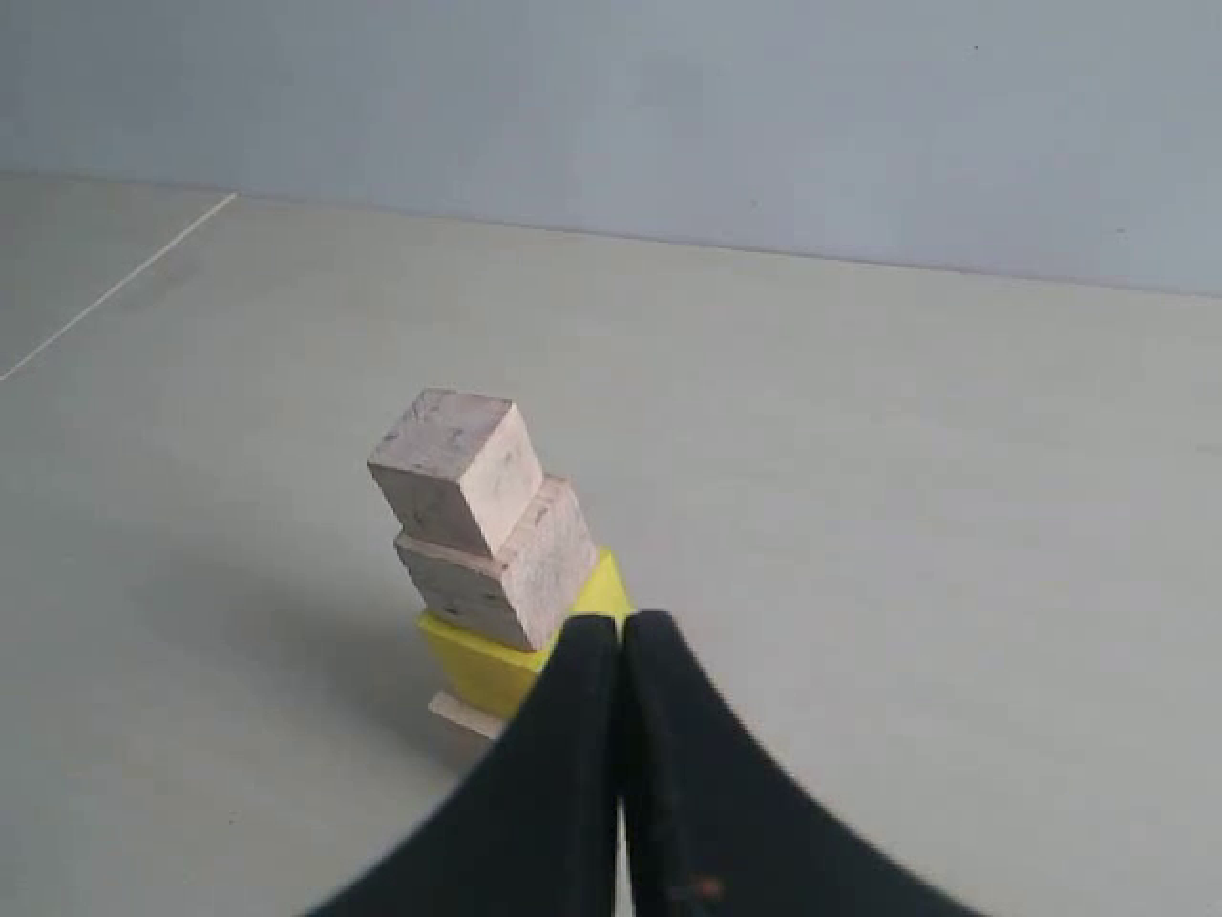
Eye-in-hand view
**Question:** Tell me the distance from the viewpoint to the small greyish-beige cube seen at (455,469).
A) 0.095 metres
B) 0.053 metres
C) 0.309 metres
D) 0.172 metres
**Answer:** C)

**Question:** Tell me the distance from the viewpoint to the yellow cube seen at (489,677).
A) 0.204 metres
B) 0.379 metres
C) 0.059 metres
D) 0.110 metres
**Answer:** B)

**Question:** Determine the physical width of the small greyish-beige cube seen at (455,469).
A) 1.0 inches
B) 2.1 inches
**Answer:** B)

